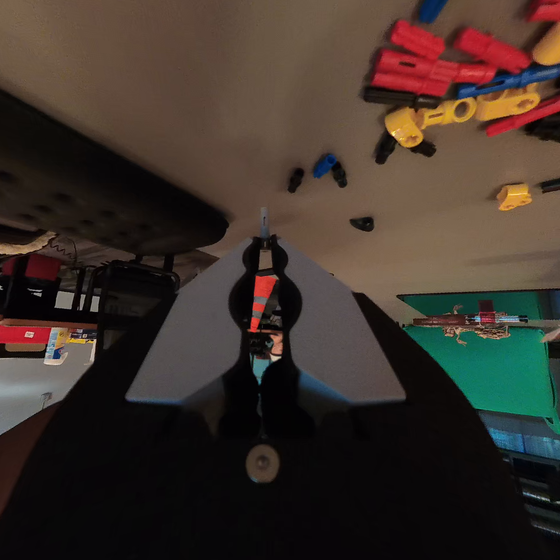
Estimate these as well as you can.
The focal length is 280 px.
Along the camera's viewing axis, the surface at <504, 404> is 0.93 m out.
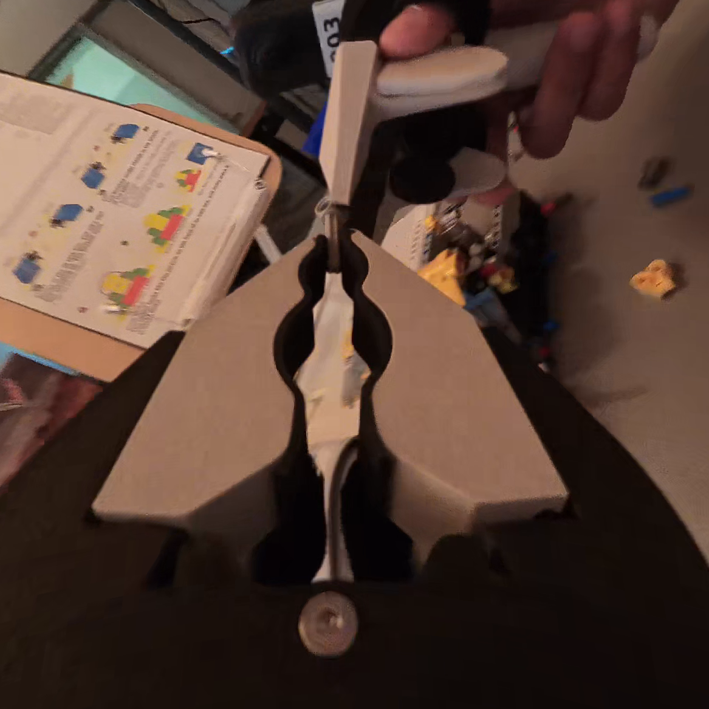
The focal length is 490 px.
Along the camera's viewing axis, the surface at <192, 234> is 0.54 m out.
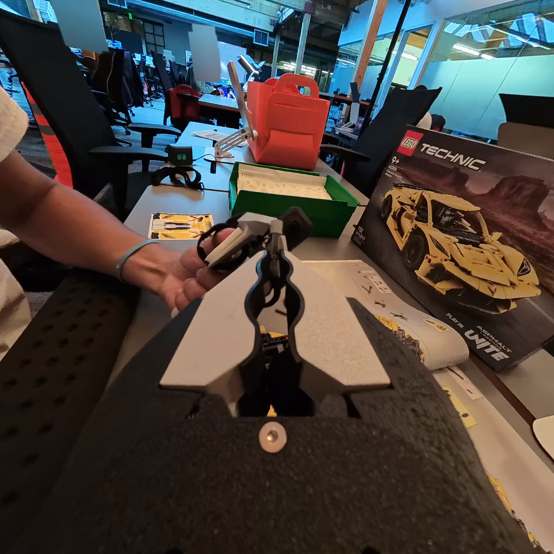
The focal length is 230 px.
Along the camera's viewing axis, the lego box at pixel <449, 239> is 0.39 m out.
